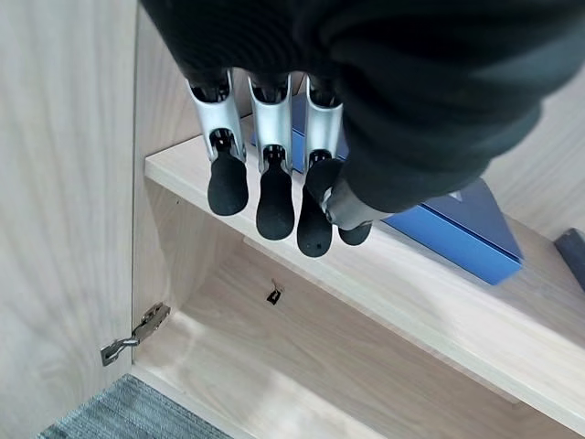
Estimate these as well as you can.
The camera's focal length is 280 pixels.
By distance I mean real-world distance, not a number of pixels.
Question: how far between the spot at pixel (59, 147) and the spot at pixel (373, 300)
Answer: 0.225 m

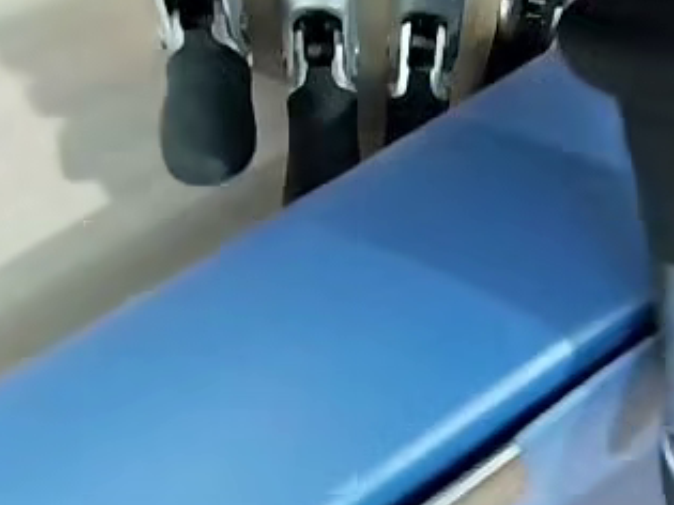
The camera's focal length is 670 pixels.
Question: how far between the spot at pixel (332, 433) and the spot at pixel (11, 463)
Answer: 0.036 m

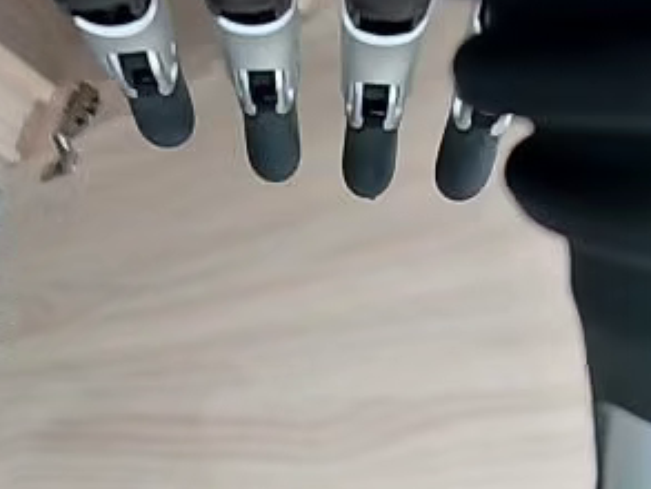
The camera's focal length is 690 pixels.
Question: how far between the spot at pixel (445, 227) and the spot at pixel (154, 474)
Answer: 0.251 m

